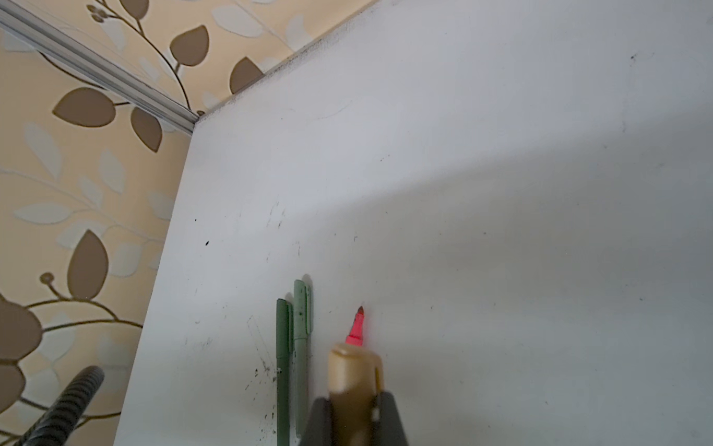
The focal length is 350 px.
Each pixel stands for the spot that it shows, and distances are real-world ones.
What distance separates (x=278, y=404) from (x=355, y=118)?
299mm

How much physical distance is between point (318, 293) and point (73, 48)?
61.6cm

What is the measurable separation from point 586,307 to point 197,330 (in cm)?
45.0

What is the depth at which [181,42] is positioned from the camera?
58.7 centimetres

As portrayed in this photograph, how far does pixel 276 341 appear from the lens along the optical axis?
36.5 cm

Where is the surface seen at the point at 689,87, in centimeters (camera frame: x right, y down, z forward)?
(21.3, -8.1, 22.6)

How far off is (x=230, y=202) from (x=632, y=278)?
482 millimetres

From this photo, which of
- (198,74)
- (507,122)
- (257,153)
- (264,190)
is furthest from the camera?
(198,74)

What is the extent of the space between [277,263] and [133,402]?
12.91 inches

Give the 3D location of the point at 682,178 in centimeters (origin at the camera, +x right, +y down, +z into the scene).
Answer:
(19.7, -2.5, 21.5)

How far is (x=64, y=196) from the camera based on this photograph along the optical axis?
576mm

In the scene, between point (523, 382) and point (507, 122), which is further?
point (507, 122)

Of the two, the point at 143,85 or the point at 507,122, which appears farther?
the point at 143,85

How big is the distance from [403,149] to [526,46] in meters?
0.135

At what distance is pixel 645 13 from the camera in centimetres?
25.7

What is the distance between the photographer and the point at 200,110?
2.441ft

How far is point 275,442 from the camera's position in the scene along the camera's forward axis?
0.340 meters

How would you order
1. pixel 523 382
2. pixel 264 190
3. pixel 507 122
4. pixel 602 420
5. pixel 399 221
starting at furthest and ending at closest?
pixel 264 190, pixel 399 221, pixel 507 122, pixel 523 382, pixel 602 420

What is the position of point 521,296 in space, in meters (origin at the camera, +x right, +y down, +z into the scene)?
(0.115, 0.048, 0.248)

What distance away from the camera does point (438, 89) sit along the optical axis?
35.4 cm

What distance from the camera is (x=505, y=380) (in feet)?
0.782

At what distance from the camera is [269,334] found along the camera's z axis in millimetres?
391

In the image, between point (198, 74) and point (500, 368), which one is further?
point (198, 74)
